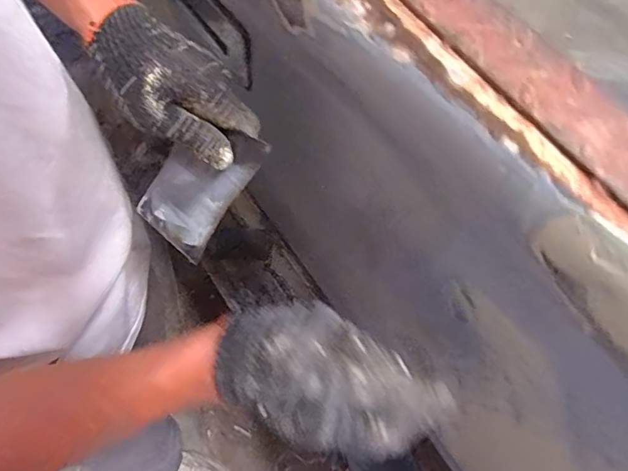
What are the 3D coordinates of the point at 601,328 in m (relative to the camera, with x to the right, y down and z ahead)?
(0.143, 0.046, 0.245)

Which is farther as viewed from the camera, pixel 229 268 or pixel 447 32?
pixel 229 268

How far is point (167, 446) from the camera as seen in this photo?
813 mm

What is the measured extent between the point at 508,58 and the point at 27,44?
287mm

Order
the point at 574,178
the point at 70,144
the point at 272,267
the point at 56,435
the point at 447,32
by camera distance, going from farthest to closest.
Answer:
the point at 272,267, the point at 70,144, the point at 56,435, the point at 447,32, the point at 574,178

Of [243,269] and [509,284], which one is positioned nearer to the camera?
[509,284]

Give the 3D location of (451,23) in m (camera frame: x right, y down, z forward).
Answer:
(0.077, -0.118, 0.271)

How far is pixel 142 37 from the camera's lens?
322 mm

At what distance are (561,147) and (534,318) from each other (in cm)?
10.9

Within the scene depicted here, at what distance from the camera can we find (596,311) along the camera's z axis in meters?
0.242

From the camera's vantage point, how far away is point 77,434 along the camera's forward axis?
305 millimetres

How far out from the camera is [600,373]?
269 millimetres

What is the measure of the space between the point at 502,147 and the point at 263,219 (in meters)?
0.765

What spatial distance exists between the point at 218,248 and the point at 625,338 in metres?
0.835

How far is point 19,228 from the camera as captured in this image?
0.330 m

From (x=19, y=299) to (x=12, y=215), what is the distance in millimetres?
77

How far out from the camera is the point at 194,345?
1.044 feet

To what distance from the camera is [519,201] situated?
0.818ft

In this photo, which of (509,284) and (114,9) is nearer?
(509,284)

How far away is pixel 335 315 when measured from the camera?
1.089ft

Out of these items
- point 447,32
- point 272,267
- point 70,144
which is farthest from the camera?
point 272,267

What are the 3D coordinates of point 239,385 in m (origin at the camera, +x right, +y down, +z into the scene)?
(-0.050, 0.100, 0.316)

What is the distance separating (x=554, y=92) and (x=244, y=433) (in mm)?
1191
